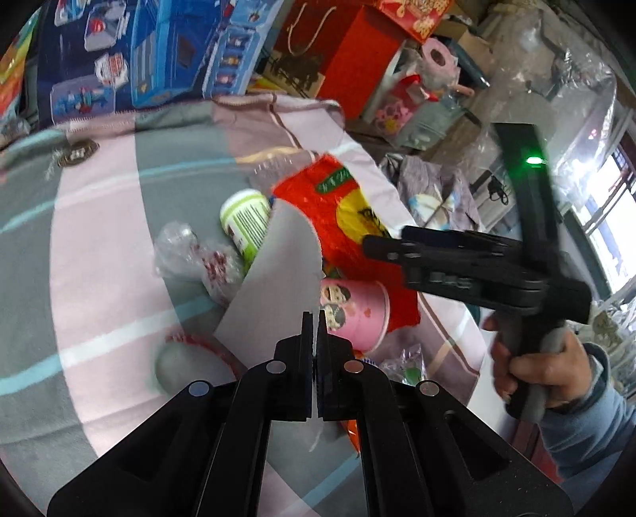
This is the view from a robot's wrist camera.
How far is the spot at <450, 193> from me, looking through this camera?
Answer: 57.9 centimeters, roughly.
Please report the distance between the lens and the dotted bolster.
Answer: I can't find the dotted bolster in this picture.
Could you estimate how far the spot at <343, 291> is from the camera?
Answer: The camera is 21.0 centimeters from the spot at <343, 291>.
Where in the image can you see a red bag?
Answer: <350, 60>
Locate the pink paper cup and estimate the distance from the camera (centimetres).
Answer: <358, 314>, 20.3 centimeters
